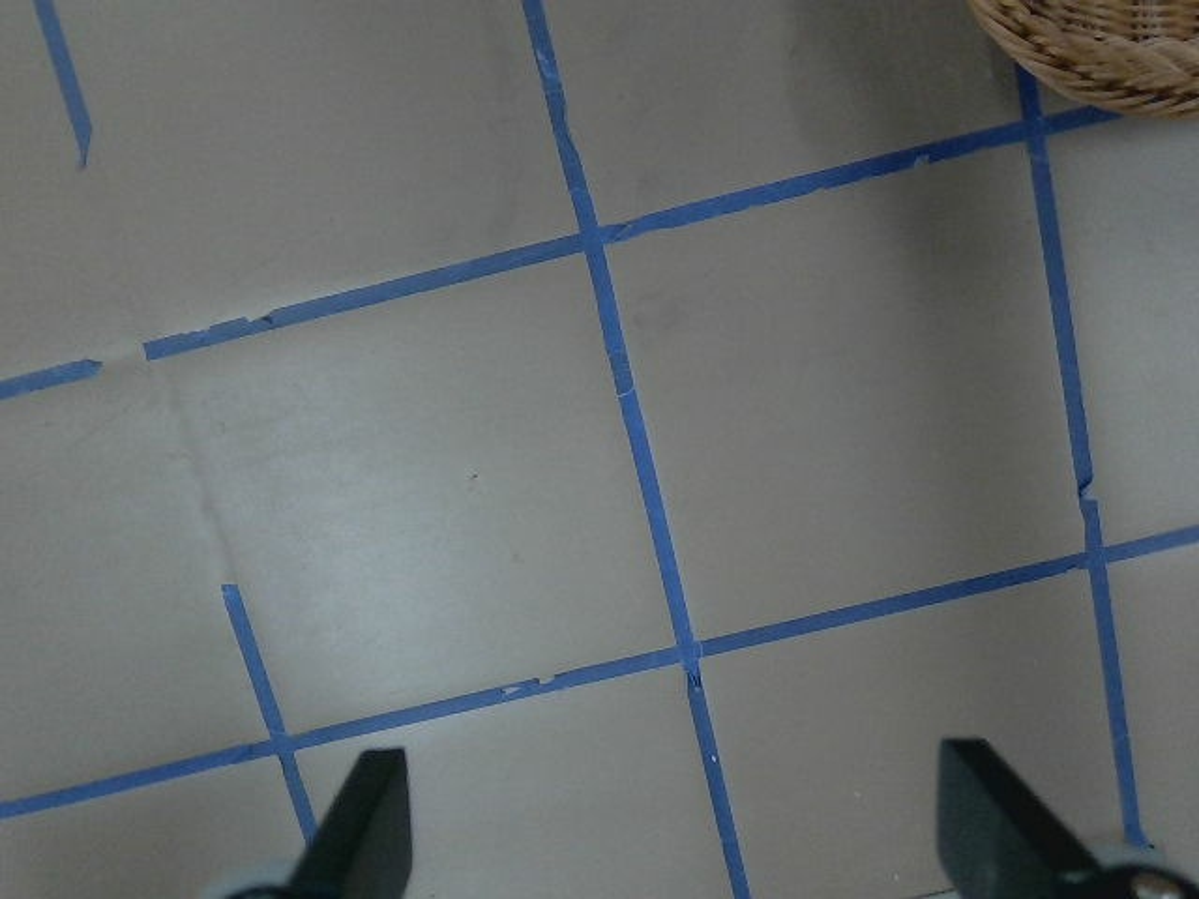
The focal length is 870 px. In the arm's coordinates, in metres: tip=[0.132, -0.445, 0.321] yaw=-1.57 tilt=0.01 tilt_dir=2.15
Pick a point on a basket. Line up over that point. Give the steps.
Basket: at (1113, 55)
Where the gripper would land: (630, 486)
Offset right in the picture ≈ 0.231 m
Offset up in the picture ≈ 0.211 m
Picture right, in the arm's axes = (cos(yaw), sin(yaw)) = (cos(-1.57), sin(-1.57)) = (0.001, -1.000)
Picture up, in the arm's axes = (-sin(yaw), cos(yaw)) = (1.000, 0.001)
Move = offset right * picture right + offset up * picture up = 0.231 * (0.001, -1.000) + 0.211 * (1.000, 0.001) = (0.211, -0.231) m
Goal = tip + move = (0.132, -0.445) + (0.211, -0.231) = (0.343, -0.676) m
Length of the move = sqrt(0.211^2 + (-0.231)^2) = 0.313 m
Already lined up (within 0.02 m)? 0.313 >= 0.02, so no
